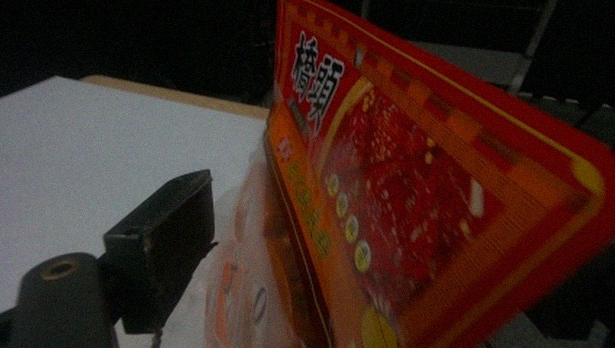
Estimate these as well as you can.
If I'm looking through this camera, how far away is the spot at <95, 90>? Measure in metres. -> 0.62
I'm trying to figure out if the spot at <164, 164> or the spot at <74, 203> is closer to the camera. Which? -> spot at <74, 203>
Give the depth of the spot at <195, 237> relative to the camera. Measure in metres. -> 0.08
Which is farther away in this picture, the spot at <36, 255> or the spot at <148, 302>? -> spot at <36, 255>
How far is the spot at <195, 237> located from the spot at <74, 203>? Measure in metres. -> 0.39
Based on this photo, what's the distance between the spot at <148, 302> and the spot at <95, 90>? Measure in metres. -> 0.70
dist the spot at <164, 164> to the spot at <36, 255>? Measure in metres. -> 0.17
